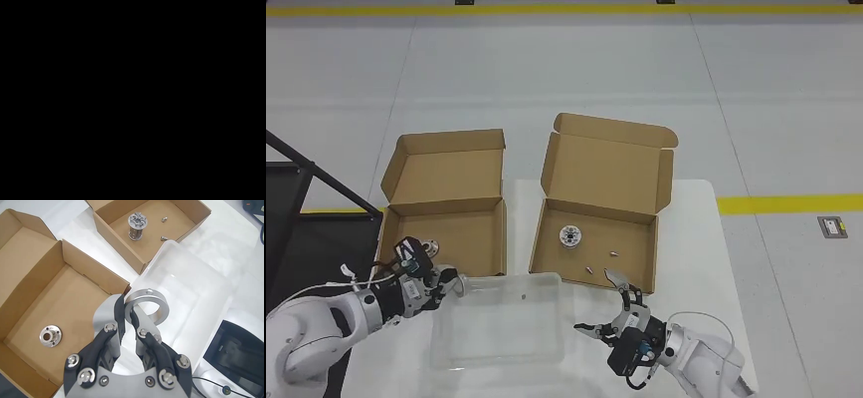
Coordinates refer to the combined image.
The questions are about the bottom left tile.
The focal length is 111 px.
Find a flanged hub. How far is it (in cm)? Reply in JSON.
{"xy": [49, 335], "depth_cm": 29.4}
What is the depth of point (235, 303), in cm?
62.0
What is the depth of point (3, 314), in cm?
25.6
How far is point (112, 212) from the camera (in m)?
0.330
